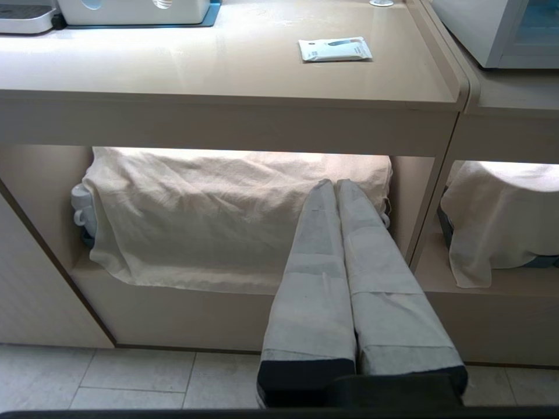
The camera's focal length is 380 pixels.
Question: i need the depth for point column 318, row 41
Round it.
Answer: 71 centimetres or so.

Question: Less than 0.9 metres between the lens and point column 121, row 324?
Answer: Nope.

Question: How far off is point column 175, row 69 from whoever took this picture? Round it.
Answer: Its depth is about 64 centimetres.

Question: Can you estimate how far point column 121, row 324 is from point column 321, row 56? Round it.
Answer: 93 centimetres or so.

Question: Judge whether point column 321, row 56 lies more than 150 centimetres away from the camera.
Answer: Nope.

